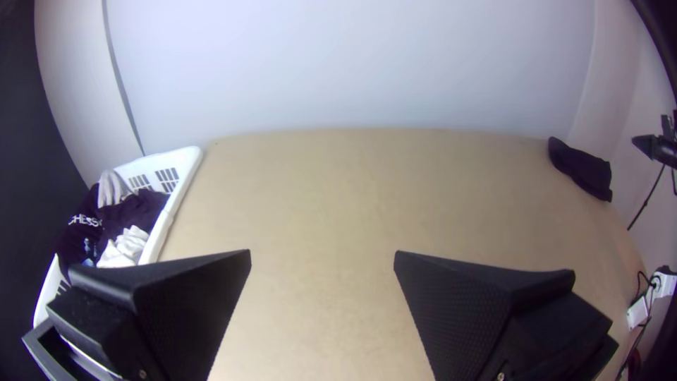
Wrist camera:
- distance camera to the spot at pixel [187, 24]: 46 centimeters.
- distance camera to the spot at pixel [498, 200]: 39 centimeters.
- distance camera to the spot at pixel [343, 59]: 56 centimeters.
- distance camera to the spot at pixel [303, 209]: 39 centimeters.
- distance camera to the spot at pixel [173, 147]: 74 centimeters.
- distance camera to the spot at pixel [517, 277]: 5 centimeters.
